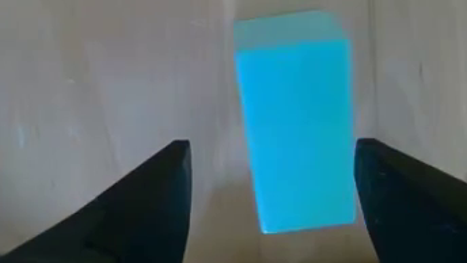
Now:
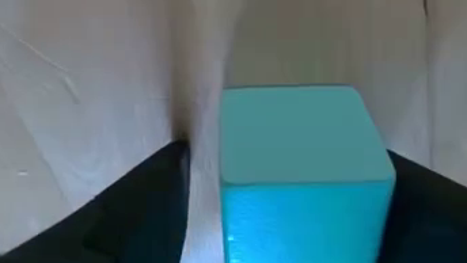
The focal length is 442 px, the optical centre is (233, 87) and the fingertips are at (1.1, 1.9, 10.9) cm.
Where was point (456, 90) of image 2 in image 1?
[390, 30]
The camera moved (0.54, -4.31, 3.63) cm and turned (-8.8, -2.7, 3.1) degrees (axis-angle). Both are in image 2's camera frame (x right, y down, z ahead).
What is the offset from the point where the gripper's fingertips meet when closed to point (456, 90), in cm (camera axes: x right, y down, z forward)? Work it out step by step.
Same point in image 1: (390, 30)
Lens distortion: small
With the camera's turn undone = (390, 30) rotated by (8.8, 2.7, -3.1) degrees = (414, -52)
Shift in y = -52 − 90 = -142 px
Pixels from centre = -52 − 87 = -139 px
Depth = (focal length × move down − pixels from centre × move ahead) ÷ shift = (442 × (-4.31) − (-139) × 3.63) ÷ (-142) = (-1905.02 − (-504.57)) ÷ (-142) = -1400.45 ÷ (-142) = 9.9 cm
Right of the camera = (x − centre x) × depth ÷ focal length = (456 − 233) × 9.9 ÷ 442 = 5.0 cm
Down from the camera = (y − centre y) × depth ÷ focal length = (90 − 87) × 9.9 ÷ 442 = 0.1 cm
Offset = (right, down, depth) − fingertips = (5.0, 0.1, 9.9) − (1.1, 1.9, 10.9) = (3.9, -1.8, -1.0) cm
Would the fingertips close on that exact spot? no
